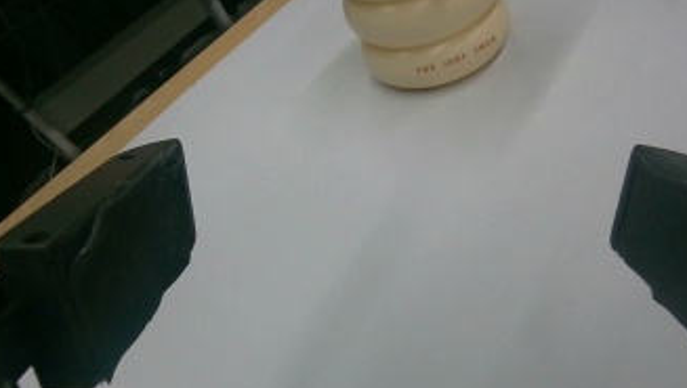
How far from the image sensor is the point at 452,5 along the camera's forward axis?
250 mm

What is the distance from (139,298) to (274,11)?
0.52 meters

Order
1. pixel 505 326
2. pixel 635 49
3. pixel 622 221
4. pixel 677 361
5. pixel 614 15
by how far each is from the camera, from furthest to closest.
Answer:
pixel 614 15, pixel 635 49, pixel 505 326, pixel 677 361, pixel 622 221

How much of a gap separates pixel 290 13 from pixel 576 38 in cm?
29.8

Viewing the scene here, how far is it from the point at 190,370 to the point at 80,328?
0.18 metres

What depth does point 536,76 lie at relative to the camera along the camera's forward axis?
27.1 centimetres

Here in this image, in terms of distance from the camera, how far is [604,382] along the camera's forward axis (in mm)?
155

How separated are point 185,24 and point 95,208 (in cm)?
187.0

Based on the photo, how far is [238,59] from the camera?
44.6 centimetres

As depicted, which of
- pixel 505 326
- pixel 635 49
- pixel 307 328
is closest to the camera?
pixel 505 326

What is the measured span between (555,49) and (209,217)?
248 mm

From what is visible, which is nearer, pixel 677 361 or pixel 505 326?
pixel 677 361

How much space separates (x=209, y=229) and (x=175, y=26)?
5.403ft

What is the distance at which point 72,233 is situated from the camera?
0.07 m

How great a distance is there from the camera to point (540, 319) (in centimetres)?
17.7

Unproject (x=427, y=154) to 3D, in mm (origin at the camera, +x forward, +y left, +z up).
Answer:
(263, -49, 23)

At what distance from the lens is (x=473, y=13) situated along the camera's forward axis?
258 millimetres

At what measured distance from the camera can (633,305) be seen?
167 millimetres

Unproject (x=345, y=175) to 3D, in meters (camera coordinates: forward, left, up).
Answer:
(0.278, -0.002, 0.012)

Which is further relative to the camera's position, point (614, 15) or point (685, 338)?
point (614, 15)

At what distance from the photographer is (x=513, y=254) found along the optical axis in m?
0.20

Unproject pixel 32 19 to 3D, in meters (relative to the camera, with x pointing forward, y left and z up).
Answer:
(1.485, 0.987, 0.557)

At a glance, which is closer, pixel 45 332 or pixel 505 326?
pixel 45 332
